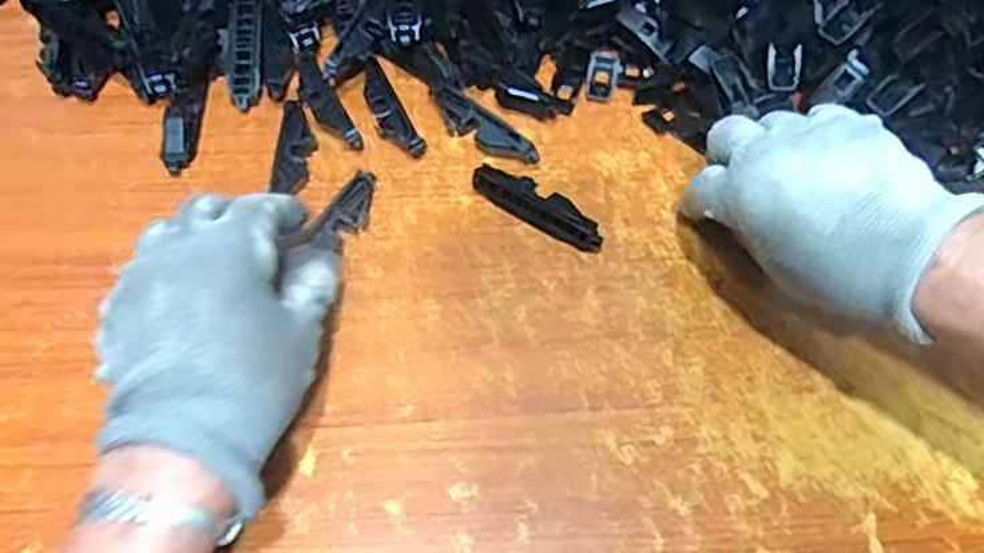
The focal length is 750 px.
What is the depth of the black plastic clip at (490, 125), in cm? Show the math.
Edges: (431, 91), (536, 163)
Physical size ~ 7.6 cm
Size in the image = sqrt((536 - 431)**2 + (163 - 91)**2) = 127 px
Distance from the camera = focal length * physical size / size in the image = 750 * 7.6 / 127 = 44.9 cm
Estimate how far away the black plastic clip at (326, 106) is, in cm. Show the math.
Edges: (299, 52), (355, 150)
Physical size ~ 6.9 cm
Size in the image = sqrt((355 - 299)**2 + (150 - 52)**2) = 113 px
Distance from the camera = focal length * physical size / size in the image = 750 * 6.9 / 113 = 45.8 cm
